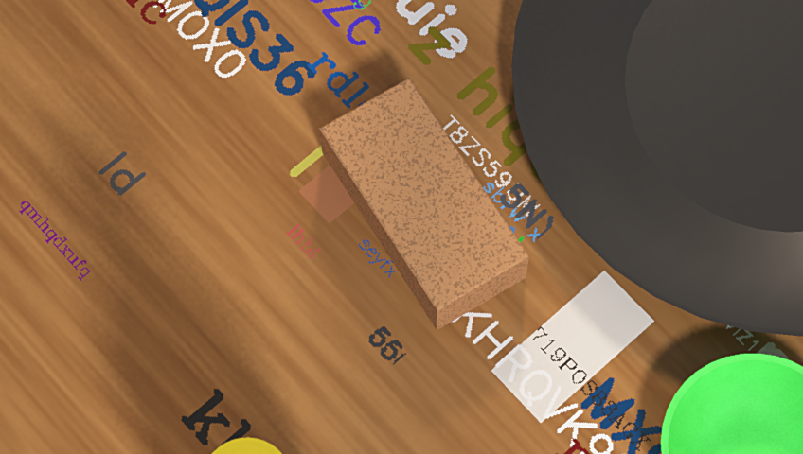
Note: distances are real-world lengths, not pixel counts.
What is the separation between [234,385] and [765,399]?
0.239m

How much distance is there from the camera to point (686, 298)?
0.886 metres

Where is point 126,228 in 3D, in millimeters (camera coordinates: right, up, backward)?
(-128, -1, -920)

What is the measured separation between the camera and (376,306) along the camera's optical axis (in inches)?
35.66

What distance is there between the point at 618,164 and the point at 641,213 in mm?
27

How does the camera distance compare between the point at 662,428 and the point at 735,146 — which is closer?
the point at 662,428

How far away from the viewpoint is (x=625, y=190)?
2.993 ft

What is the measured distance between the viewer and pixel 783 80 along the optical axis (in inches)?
36.87

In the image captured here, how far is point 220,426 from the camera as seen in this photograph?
0.888 m

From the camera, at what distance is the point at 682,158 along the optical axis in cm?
92.4

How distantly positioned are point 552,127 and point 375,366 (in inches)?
5.46

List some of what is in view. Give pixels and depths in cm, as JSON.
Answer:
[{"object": "box", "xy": [423, 203], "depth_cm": 88.7}]

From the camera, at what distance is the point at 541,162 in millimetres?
907

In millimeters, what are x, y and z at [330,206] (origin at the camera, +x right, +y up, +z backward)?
(-33, 10, -922)

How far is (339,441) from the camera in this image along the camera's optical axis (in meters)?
0.885

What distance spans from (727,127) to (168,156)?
26.4 cm

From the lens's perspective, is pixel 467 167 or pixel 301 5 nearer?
pixel 467 167
